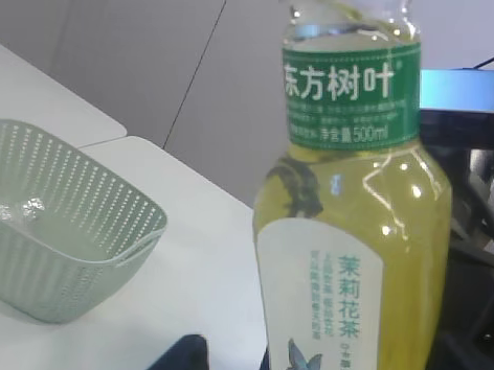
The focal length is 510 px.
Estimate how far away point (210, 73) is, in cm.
126.0
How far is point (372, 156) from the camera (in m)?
0.167
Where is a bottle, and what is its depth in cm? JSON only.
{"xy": [343, 314], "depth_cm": 17.5}
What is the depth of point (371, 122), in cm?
16.3
